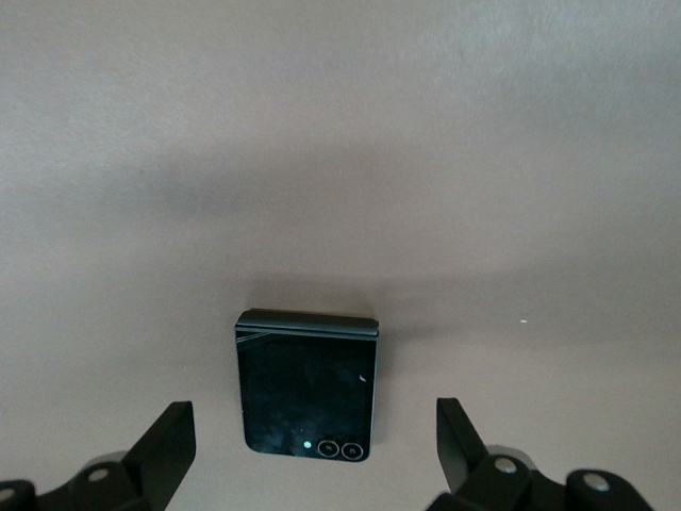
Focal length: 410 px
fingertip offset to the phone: 7 millimeters to the left, 2 millimeters up, 41 millimeters forward
